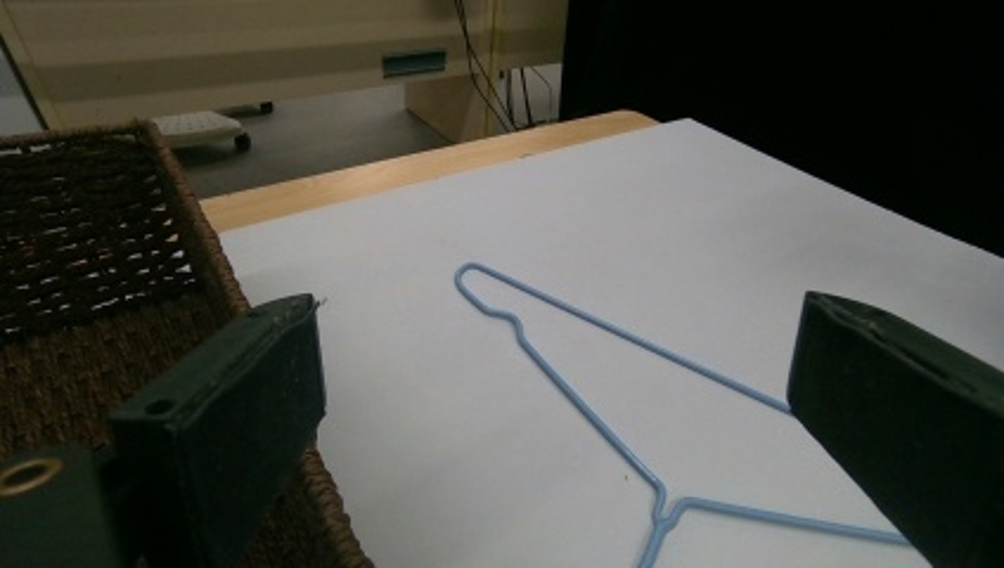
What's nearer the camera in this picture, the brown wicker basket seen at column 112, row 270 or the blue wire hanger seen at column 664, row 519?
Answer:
the blue wire hanger
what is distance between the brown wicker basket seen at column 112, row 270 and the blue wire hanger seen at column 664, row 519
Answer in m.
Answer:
0.349 metres
